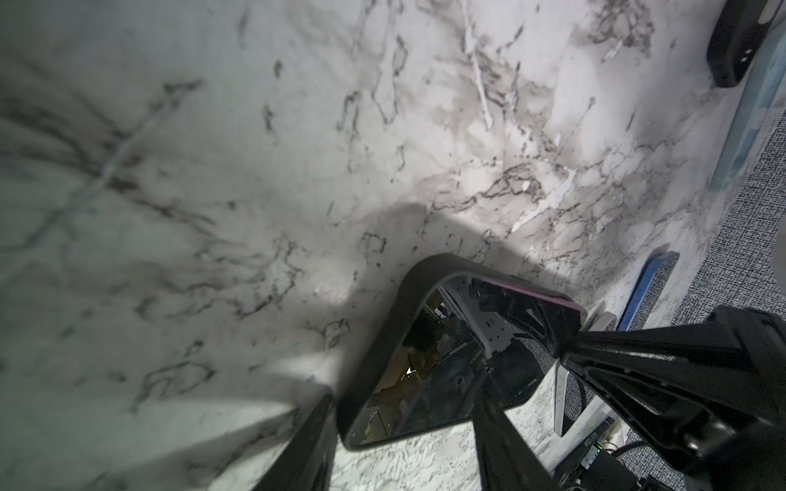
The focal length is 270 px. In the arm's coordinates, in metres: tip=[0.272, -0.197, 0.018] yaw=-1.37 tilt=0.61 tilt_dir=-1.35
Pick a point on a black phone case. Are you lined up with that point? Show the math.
Black phone case: pixel (383, 336)
Where the gripper would land if lowered vertically: (394, 401)
Error right in the picture ≈ 0.000 m
Error up in the picture ≈ 0.021 m
Picture right, in the arm's axes = (cos(yaw), sin(yaw)) = (cos(-1.37), sin(-1.37)) = (0.199, -0.980)
Picture up, in the arm's axes = (-sin(yaw), cos(yaw)) = (0.980, 0.199)
Move = error right * picture right + error up * picture up = 0.000 * (0.199, -0.980) + 0.021 * (0.980, 0.199) = (0.021, 0.004) m
Target = tip + move = (0.272, -0.197) + (0.021, 0.004) = (0.293, -0.193) m
Length of the move = sqrt(0.021^2 + 0.004^2) = 0.021 m
Lined up (within 0.02 m)? 0.021 >= 0.02, so no
